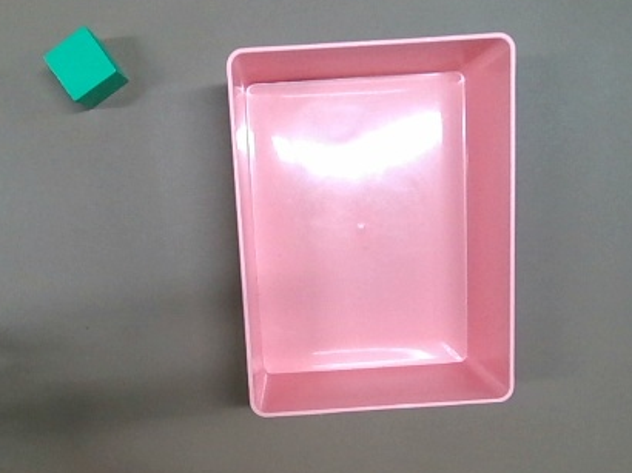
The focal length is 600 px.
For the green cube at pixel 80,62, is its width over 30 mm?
yes
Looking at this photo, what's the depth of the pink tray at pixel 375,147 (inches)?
23.8 in
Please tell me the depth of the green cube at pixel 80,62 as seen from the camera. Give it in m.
0.544 m
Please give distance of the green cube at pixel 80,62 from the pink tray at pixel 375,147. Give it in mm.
293 mm
